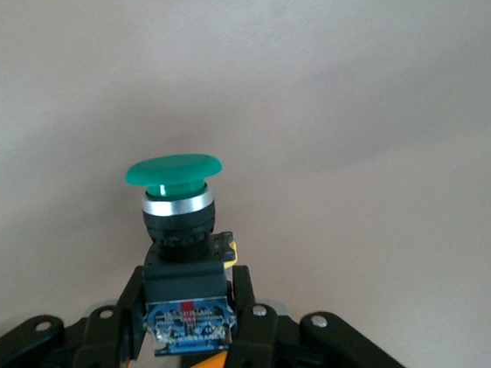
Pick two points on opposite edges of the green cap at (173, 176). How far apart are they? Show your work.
Real size ≈ 3.4 cm
Edge pixels: (126, 176), (211, 176)
Size in pixels = 211 - 126 = 85 px
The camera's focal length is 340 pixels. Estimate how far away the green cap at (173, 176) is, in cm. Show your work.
Depth = focal length · real size / size in pixels = 340 · 3.4 / 85 = 13.6 cm
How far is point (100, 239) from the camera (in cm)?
30.2
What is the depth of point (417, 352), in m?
0.349
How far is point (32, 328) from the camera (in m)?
0.106
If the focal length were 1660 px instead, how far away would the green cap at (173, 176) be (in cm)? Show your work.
Depth = focal length · real size / size in pixels = 1660 · 3.4 / 85 = 66.4 cm
